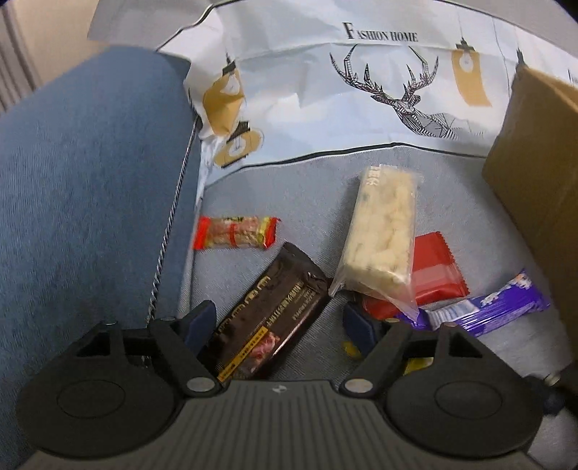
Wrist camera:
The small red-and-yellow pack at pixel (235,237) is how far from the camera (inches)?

~8.0 in

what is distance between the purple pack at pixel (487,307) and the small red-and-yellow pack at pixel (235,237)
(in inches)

~7.2 in

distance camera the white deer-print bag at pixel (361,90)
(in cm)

~33.3 cm

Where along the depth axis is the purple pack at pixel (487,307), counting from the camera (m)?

~0.125 m

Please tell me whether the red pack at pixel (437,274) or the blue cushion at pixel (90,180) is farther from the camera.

the red pack

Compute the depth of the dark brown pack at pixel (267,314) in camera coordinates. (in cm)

~15.4 cm

